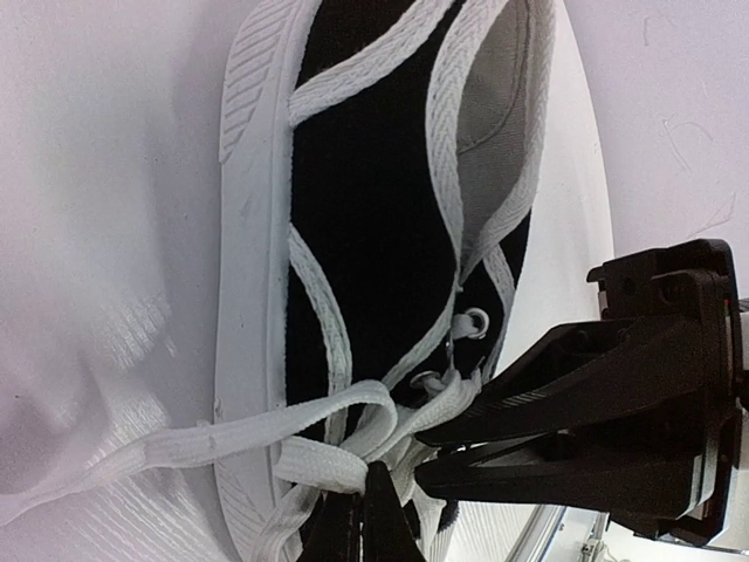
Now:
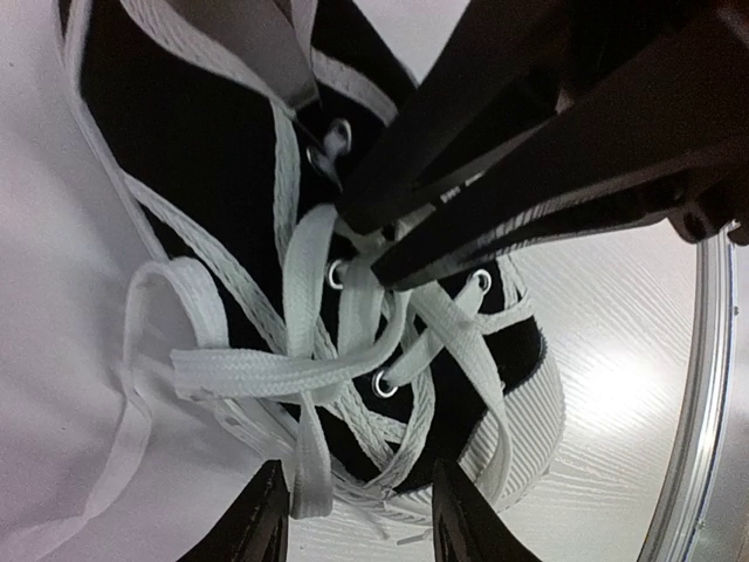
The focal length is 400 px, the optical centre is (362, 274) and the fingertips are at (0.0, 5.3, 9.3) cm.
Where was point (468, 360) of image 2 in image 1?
[428, 524]
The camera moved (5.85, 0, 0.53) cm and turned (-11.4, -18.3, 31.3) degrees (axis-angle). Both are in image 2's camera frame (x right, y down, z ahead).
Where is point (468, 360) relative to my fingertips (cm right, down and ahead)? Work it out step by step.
Match in image 1: (428, 524)
Lens distortion: too large to triangulate
Estimated depth ≈ 9.9 cm
Right of the camera = (x - centre x) * depth / focal length = (468 - 362) * 9.9 / 400 = 2.6 cm
Down from the camera = (y - centre y) * depth / focal length = (360 - 274) * 9.9 / 400 = 2.1 cm
Offset = (right, down, depth) - fingertips = (2.6, 2.1, 9.9) - (0.0, 5.3, 9.3) = (2.6, -3.2, 0.6) cm
Between the fingers? no
